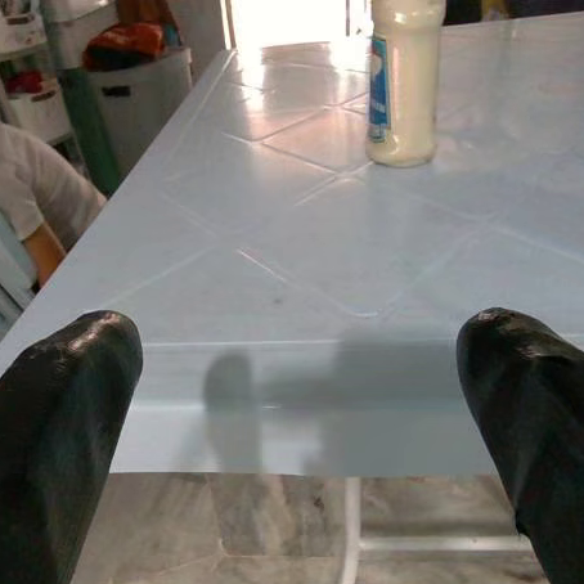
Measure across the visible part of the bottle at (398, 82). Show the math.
Physical size ≈ 4.4 cm
Opposite edges: (367, 81), (438, 84)
Size in pixels = √((438 − 367)² + (84 − 81)²) = 71 px
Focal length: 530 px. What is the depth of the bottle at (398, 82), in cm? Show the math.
Depth = focal length × physical size / size in pixels = 530 × 4.4 / 71 = 32.8 cm
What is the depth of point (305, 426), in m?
0.193
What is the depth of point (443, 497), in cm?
92.1
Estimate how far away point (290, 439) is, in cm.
19.5
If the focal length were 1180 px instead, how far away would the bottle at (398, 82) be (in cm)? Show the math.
Depth = focal length × physical size / size in pixels = 1180 × 4.4 / 71 = 73.1 cm
